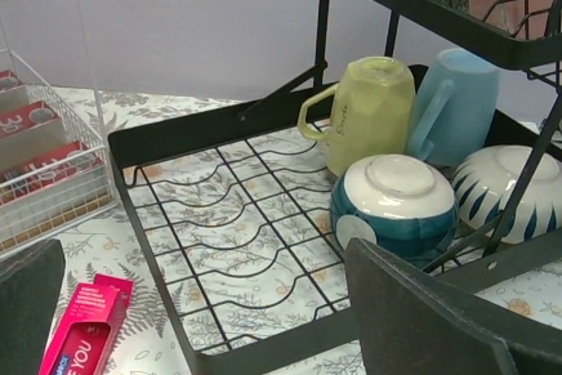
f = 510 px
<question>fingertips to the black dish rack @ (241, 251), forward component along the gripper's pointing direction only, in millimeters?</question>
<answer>~185 mm</answer>
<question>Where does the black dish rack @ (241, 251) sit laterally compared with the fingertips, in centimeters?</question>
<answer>right 3.4 cm</answer>
